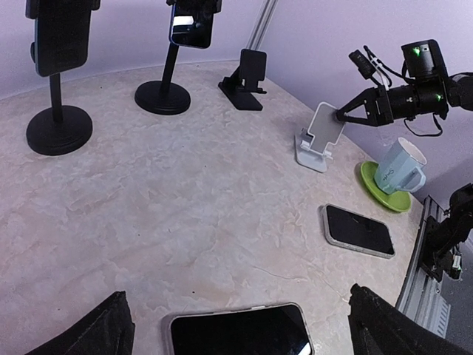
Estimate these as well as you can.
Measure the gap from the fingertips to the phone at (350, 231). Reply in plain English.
Roughly 343 mm.
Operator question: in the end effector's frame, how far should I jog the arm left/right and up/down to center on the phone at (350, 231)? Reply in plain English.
You'd move 181 mm right and 158 mm down.
